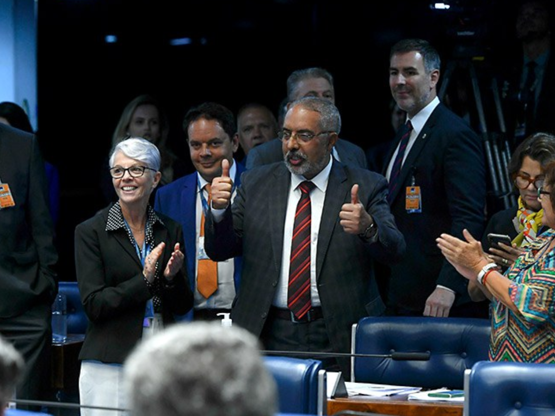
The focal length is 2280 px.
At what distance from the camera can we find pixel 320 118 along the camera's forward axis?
9077mm

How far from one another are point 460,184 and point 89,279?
210 centimetres

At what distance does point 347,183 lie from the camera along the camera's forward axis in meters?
9.15

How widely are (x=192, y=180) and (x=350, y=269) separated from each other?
5.38 ft

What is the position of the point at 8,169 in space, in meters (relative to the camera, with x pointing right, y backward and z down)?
(-1.14, -9.72, -0.16)

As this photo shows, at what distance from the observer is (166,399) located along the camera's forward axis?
284 centimetres

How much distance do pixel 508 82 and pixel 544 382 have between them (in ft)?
22.5

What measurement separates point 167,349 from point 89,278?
590 centimetres

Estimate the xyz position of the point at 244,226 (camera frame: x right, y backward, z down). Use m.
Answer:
(-0.13, -9.15, 0.07)

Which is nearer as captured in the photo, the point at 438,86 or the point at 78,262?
the point at 78,262

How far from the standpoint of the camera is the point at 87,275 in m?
8.84

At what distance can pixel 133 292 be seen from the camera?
8.64 metres

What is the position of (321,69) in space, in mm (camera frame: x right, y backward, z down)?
(221, -11420, -693)

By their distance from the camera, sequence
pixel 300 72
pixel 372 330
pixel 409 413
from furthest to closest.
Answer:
pixel 300 72 > pixel 372 330 > pixel 409 413

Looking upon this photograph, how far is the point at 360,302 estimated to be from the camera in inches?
355

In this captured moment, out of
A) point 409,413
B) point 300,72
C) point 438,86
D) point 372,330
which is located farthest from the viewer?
point 438,86

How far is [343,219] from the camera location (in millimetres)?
8436

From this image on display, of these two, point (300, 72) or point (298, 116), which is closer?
point (298, 116)

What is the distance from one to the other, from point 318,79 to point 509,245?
3.06m

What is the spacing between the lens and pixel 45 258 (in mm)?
9799

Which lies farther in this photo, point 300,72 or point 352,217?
point 300,72

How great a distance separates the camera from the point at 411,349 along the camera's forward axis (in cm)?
862

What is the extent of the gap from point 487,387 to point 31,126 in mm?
8208
